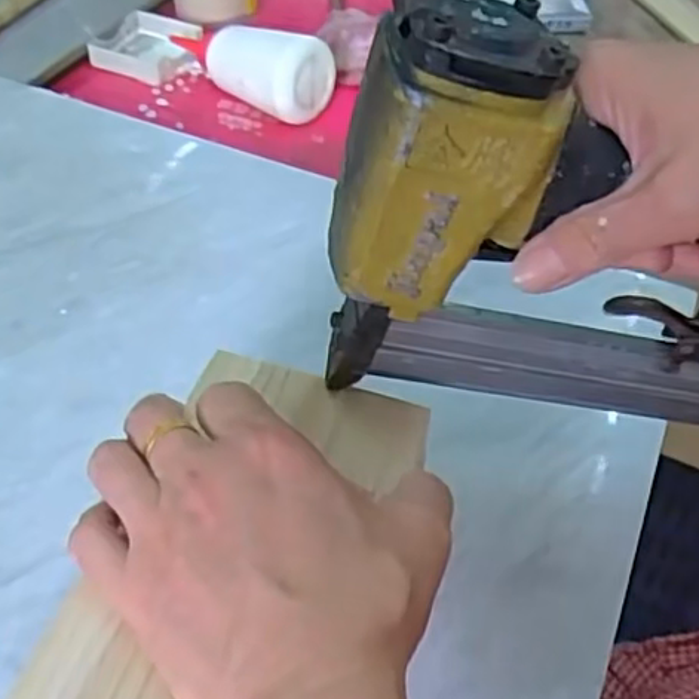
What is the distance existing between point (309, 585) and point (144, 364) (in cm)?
23.6

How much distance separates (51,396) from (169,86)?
35.3 centimetres

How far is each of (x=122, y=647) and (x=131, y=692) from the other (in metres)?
0.01

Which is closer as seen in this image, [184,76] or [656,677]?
[656,677]

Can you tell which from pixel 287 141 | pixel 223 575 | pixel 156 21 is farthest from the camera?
pixel 156 21

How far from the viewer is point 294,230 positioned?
53.8cm

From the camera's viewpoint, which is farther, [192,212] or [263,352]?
[192,212]

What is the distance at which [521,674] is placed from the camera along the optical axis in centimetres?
35.4

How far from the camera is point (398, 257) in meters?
0.29

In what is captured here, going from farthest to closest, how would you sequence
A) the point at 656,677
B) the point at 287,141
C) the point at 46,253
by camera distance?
the point at 287,141 > the point at 46,253 > the point at 656,677

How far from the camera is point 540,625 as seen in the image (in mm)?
368

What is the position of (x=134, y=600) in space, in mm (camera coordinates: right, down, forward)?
(-71, 83, 286)

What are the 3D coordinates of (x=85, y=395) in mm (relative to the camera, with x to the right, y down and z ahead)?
(-137, 24, 443)

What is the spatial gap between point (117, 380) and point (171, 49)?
1.220 ft

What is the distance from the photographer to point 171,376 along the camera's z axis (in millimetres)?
452

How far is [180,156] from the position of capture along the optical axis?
584mm

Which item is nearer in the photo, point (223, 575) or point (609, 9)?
point (223, 575)

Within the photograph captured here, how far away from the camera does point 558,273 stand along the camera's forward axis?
0.29m

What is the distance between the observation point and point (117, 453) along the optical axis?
1.005 feet

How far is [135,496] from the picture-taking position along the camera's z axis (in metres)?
0.29

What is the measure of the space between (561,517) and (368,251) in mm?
190

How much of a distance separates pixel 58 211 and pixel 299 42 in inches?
8.73

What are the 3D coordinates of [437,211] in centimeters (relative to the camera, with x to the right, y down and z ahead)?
(2.8, -4.4, 27.2)
